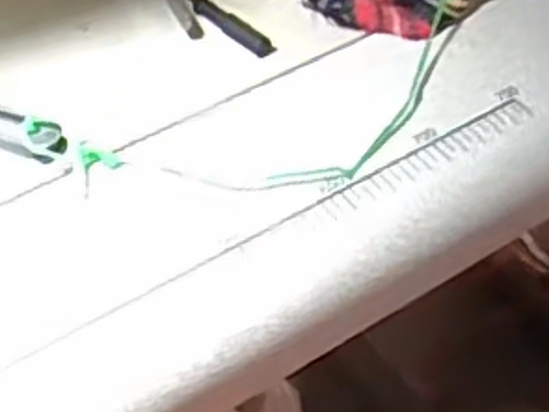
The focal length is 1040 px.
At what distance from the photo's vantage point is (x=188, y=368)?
372 mm

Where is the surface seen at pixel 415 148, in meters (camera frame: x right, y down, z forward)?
(0.058, -0.024, 0.433)

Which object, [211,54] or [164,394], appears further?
[211,54]

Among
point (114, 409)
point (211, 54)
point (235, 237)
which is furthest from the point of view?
point (211, 54)

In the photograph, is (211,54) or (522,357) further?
(522,357)

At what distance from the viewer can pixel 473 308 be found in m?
1.11

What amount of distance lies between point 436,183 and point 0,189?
0.17 meters

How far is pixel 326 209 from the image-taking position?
41.0 centimetres

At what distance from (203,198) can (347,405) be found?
0.59 m

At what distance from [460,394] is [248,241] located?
0.73 m

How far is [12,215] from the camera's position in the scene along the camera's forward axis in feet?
1.30

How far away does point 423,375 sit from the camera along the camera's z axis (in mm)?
1091

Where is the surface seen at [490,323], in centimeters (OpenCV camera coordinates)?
(22.5, 12.2, 109.9)

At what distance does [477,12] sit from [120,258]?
8.32 inches

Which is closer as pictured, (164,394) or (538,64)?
(164,394)

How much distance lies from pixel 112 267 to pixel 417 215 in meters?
0.12

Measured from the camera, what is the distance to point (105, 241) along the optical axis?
15.60 inches

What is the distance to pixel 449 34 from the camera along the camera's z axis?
479 millimetres

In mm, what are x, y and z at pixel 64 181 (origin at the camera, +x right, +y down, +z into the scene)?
(-83, -10, 405)

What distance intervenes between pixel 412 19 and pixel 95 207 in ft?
0.57

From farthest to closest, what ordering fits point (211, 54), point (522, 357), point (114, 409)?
point (522, 357) > point (211, 54) > point (114, 409)

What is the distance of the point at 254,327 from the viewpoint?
15.05 inches

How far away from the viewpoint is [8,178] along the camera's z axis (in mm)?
405
